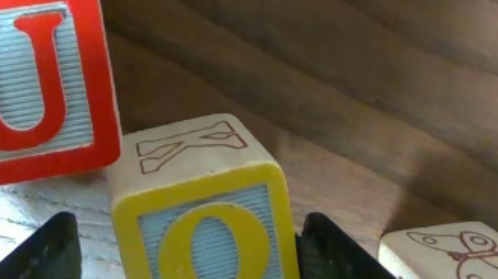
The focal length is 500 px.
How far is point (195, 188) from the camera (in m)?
0.081
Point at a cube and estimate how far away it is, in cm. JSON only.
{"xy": [0, 46], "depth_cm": 7.1}
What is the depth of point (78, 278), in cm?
9.6
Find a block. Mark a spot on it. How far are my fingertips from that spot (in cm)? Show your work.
Where the fingertips would meet: at (179, 244), depth ≈ 9.5 cm
Block: at (199, 191), depth ≈ 8.1 cm
Ahead = object depth − fingertip depth = 8.1 − 9.5 = -1.4 cm
Right of the fingertips ≈ 0.3 cm
Down from the fingertips ≈ -1.4 cm
Straight-line distance = √(ahead² + right² + down²) = √((-1.4)² + 0.3² + (-1.4)²) = 2.0 cm
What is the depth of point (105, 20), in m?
0.104
